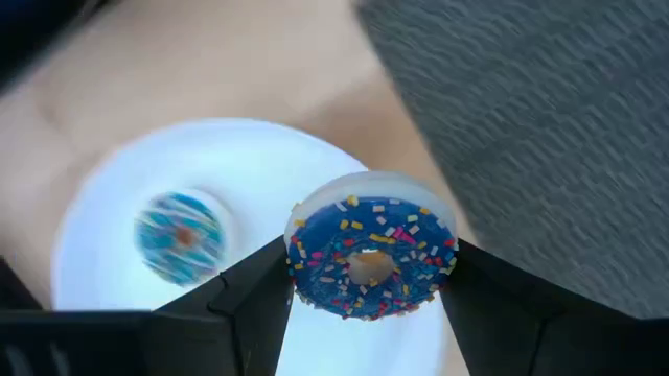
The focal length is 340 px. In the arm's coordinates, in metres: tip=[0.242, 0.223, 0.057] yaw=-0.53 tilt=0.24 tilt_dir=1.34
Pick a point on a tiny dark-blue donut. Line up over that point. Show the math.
Tiny dark-blue donut: pixel (372, 259)
Spot straight below the gripper: (368, 250)
Gap right in the picture ≈ 0.002 m
Gap up in the picture ≈ 0.003 m
Picture right, in the arm's axes = (cos(yaw), sin(yaw)) = (cos(-0.53), sin(-0.53)) = (0.863, -0.506)
Picture up, in the arm's axes = (-sin(yaw), cos(yaw)) = (0.506, 0.863)
Move = gap right * picture right + gap up * picture up = 0.002 * (0.863, -0.506) + 0.003 * (0.506, 0.863) = (0.003, 0.002) m
Target = tip + move = (0.242, 0.223) + (0.003, 0.002) = (0.245, 0.225) m
Distance to move = sqrt(0.003^2 + 0.002^2) = 0.004 m
Already lined up (within 0.02 m)? 0.004 < 0.02, so yes
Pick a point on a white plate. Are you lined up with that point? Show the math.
White plate: pixel (251, 166)
Spot straight below the gripper: (368, 250)
Gap right in the picture ≈ -0.051 m
Gap up in the picture ≈ 0.026 m
Picture right, in the arm's axes = (cos(yaw), sin(yaw)) = (cos(-0.53), sin(-0.53)) = (0.863, -0.506)
Picture up, in the arm's axes = (-sin(yaw), cos(yaw)) = (0.506, 0.863)
Move = gap right * picture right + gap up * picture up = -0.051 * (0.863, -0.506) + 0.026 * (0.506, 0.863) = (-0.031, 0.048) m
Target = tip + move = (0.242, 0.223) + (-0.031, 0.048) = (0.211, 0.271) m
Distance to move = sqrt((-0.031)^2 + 0.048^2) = 0.057 m
Lined up (within 0.02 m)? 0.057 >= 0.02, so no
